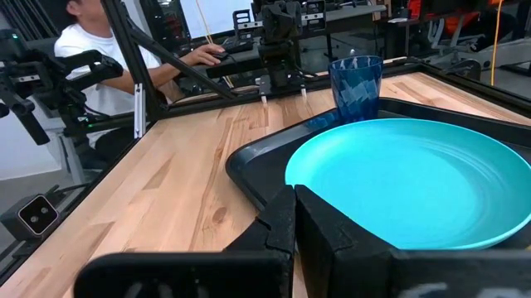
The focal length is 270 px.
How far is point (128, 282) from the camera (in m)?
0.035
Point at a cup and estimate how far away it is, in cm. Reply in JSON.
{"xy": [354, 71], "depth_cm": 42.5}
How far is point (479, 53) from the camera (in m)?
3.175
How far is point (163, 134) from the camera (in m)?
0.649
